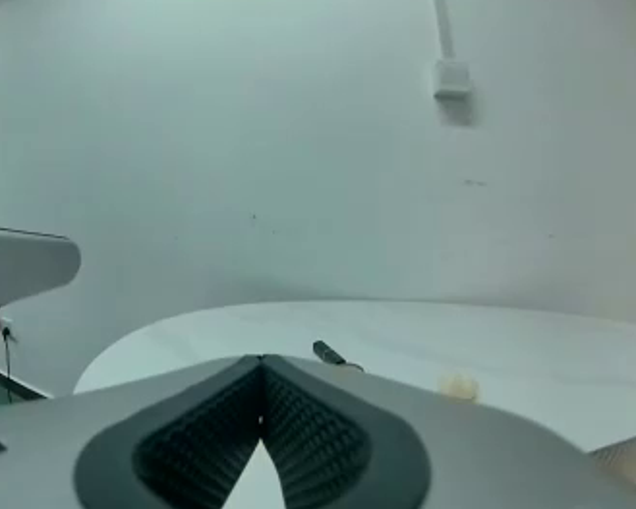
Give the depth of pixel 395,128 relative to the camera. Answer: Approx. 70.1 cm
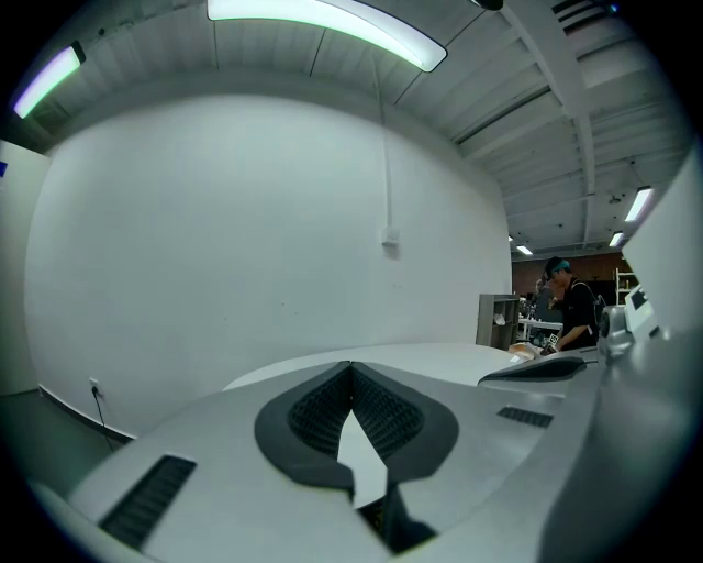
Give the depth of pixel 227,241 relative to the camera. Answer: Approx. 58.6 cm
